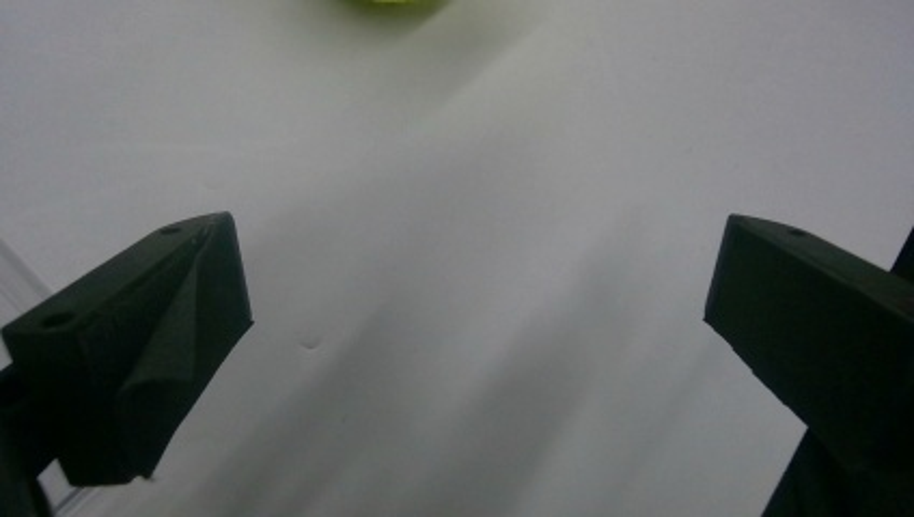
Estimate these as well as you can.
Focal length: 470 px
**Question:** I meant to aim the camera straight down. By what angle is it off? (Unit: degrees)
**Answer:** 21 degrees

